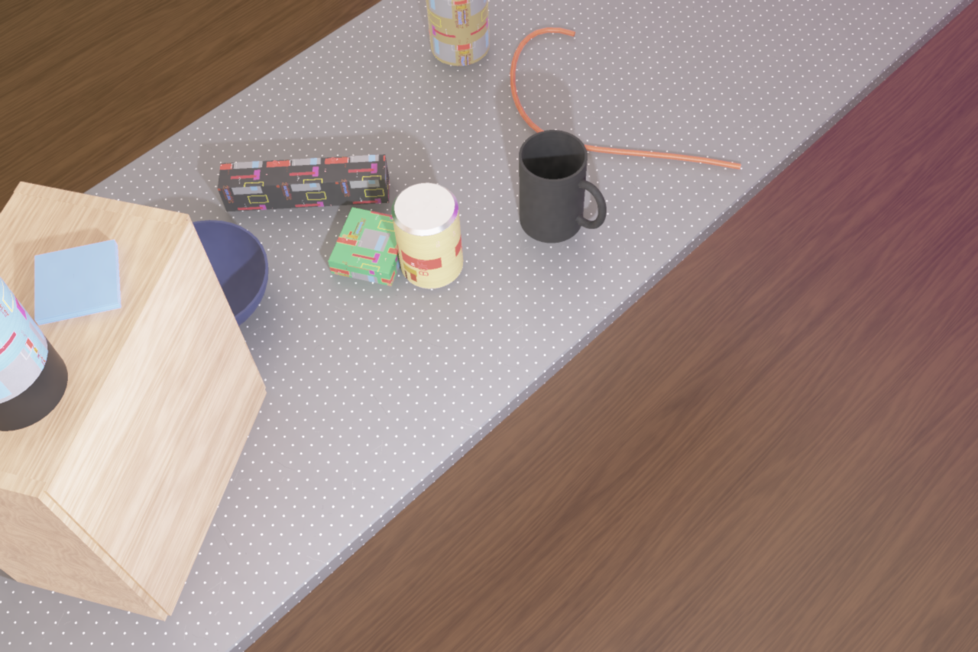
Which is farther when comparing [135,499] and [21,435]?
[135,499]

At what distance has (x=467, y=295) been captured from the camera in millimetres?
1184

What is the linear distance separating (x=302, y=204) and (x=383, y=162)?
0.379 ft

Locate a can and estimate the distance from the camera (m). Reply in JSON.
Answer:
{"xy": [428, 235], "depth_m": 1.101}

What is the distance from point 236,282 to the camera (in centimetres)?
119.8

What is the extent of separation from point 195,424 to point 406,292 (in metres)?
0.322

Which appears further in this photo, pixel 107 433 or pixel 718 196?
pixel 718 196

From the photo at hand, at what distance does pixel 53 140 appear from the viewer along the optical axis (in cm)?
261.8

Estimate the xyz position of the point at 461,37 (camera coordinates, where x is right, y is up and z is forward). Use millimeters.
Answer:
(-37, 380, 1339)

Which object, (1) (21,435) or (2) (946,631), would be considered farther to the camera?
(2) (946,631)

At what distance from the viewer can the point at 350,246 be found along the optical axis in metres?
1.195

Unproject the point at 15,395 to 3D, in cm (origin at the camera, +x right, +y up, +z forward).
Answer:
(-34.1, -5.0, 73.2)

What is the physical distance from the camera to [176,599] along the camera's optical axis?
99.8 centimetres

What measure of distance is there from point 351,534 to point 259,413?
0.178 metres

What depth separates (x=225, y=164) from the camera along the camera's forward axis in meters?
1.244

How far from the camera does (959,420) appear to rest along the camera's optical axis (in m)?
2.110

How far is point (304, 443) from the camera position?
42.82 inches

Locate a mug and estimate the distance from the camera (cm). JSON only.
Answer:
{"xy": [555, 199], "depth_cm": 115.2}

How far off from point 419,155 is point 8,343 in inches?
27.19
